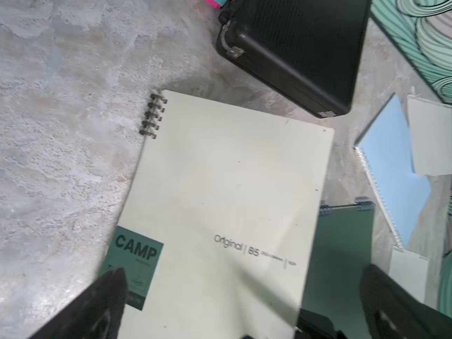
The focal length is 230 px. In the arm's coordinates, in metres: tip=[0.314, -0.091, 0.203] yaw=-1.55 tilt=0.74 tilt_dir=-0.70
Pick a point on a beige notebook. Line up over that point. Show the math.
Beige notebook: at (210, 245)
Where the gripper would land: (159, 203)
Error right in the image ≈ 0.036 m
Error up in the image ≈ -0.032 m
Image right, in the arm's axes = (cos(yaw), sin(yaw)) = (cos(-1.55), sin(-1.55)) = (0.021, -1.000)
Image up, in the arm's axes = (-sin(yaw), cos(yaw)) = (1.000, 0.021)
Move = error right × image right + error up × image up = 0.036 × (0.021, -1.000) + (-0.032) × (1.000, 0.021) = (-0.031, -0.037) m
Target = tip + move = (0.314, -0.091) + (-0.031, -0.037) = (0.283, -0.128) m
Distance to move = √((-0.031)² + (-0.037)²) = 0.048 m
Lined up before moving (within 0.02 m)? 0.048 ≥ 0.02, so no
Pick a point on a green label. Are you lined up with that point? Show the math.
Green label: at (133, 251)
Where the gripper would land: (159, 203)
Error right in the image ≈ -0.022 m
Error up in the image ≈ -0.042 m
Image right, in the arm's axes = (cos(yaw), sin(yaw)) = (cos(-1.55), sin(-1.55)) = (0.021, -1.000)
Image up, in the arm's axes = (-sin(yaw), cos(yaw)) = (1.000, 0.021)
Move = error right × image right + error up × image up = -0.022 × (0.021, -1.000) + (-0.042) × (1.000, 0.021) = (-0.042, 0.021) m
Target = tip + move = (0.314, -0.091) + (-0.042, 0.021) = (0.272, -0.070) m
Distance to move = √((-0.042)² + 0.021²) = 0.047 m
Lined up (within 0.02 m)? 0.047 ≥ 0.02, so no
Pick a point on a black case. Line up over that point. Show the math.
Black case: at (294, 16)
Where the gripper would land: (159, 203)
Error right in the image ≈ 0.150 m
Error up in the image ≈ 0.206 m
Image right, in the arm's axes = (cos(yaw), sin(yaw)) = (cos(-1.55), sin(-1.55)) = (0.021, -1.000)
Image up, in the arm's axes = (-sin(yaw), cos(yaw)) = (1.000, 0.021)
Move = error right × image right + error up × image up = 0.150 × (0.021, -1.000) + 0.206 × (1.000, 0.021) = (0.209, -0.146) m
Target = tip + move = (0.314, -0.091) + (0.209, -0.146) = (0.523, -0.237) m
Distance to move = √(0.209² + (-0.146)²) = 0.255 m
Lined up before moving (within 0.02 m)? 0.255 ≥ 0.02, so no
